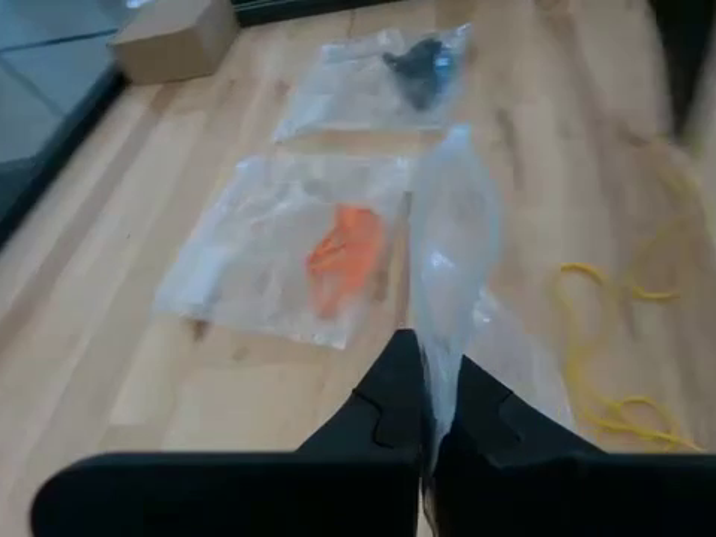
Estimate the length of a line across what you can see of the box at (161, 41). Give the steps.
Actual size ~ 12.6 cm
Opposite edges: (111, 41), (230, 41)
Size in pixels = 230 - 111 = 119 px
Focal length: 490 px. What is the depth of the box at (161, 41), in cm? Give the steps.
Distance from the camera = focal length * actual size / size in pixels = 490 * 12.6 / 119 = 51.9 cm
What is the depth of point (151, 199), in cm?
41.2
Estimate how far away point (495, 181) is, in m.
0.339
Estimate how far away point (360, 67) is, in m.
0.460
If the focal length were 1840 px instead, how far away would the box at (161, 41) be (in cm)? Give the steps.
Distance from the camera = focal length * actual size / size in pixels = 1840 * 12.6 / 119 = 194.8 cm
